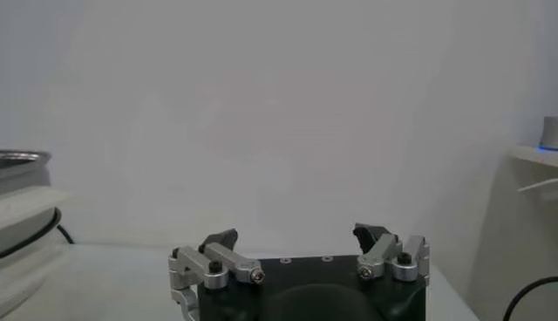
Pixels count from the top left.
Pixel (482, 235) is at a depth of 51.7 centimeters.
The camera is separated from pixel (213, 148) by 53.5 centimeters.
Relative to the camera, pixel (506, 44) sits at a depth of 44.8 centimeters.
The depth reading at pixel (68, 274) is 48.9 centimeters.
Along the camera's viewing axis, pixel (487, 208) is 50.7 centimeters out.
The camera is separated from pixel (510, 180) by 47.9 centimeters.
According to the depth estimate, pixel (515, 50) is 44.9 centimeters from the camera.
